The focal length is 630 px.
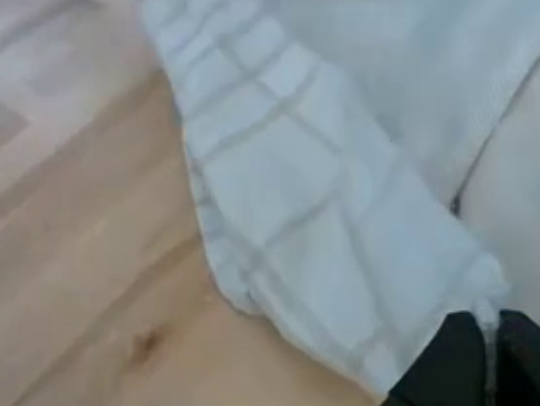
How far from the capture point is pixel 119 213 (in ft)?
1.209

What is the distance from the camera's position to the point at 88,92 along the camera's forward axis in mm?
432

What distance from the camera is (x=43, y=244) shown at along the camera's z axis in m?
0.364

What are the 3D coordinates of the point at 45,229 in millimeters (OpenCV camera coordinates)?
(-116, 15, 370)

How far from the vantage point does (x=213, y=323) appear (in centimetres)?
31.7

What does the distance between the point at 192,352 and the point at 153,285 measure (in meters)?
0.044

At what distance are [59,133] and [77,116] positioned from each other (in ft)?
0.052

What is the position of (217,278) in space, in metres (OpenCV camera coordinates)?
(-0.024, 0.038, 0.328)

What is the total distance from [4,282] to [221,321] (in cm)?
11.6

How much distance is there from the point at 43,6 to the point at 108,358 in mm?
287

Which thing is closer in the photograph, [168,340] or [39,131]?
[168,340]

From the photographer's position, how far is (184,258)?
34.3cm

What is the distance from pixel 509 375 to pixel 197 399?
233mm

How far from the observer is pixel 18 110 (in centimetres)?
43.3

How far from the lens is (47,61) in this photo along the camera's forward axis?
457 mm

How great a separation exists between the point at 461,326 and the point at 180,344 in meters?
0.237

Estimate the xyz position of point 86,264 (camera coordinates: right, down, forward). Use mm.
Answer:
(-91, 32, 351)

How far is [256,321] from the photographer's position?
12.32 inches

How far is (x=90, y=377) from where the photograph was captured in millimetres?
311
